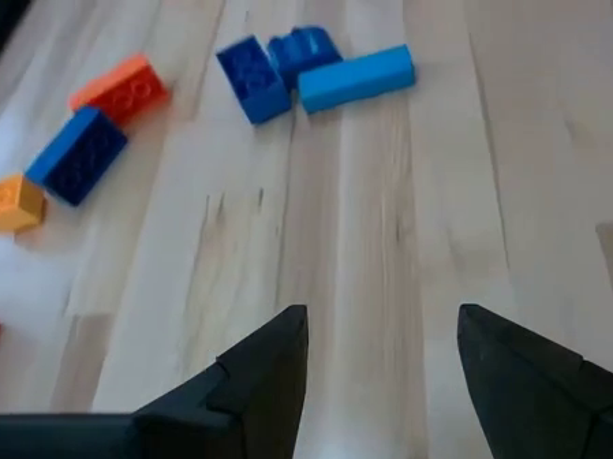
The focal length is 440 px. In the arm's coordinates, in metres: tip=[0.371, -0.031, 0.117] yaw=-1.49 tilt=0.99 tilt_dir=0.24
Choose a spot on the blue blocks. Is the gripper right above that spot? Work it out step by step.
Blue blocks: at (309, 78)
Going straight down, the gripper lands at: (419, 429)
Gap right in the image ≈ -0.048 m
Gap up in the image ≈ 0.215 m
Image right, in the arm's axes = (cos(yaw), sin(yaw)) = (cos(-1.49), sin(-1.49)) = (0.081, -0.997)
Image up, in the arm's axes = (-sin(yaw), cos(yaw)) = (0.997, 0.081)
Move = gap right × image right + gap up × image up = -0.048 × (0.081, -0.997) + 0.215 × (0.997, 0.081) = (0.210, 0.065) m
Goal = tip + move = (0.371, -0.031) + (0.210, 0.065) = (0.581, 0.034) m
Distance to move = √(0.210² + 0.065²) = 0.220 m
Lined up (within 0.02 m)? 0.220 ≥ 0.02, so no
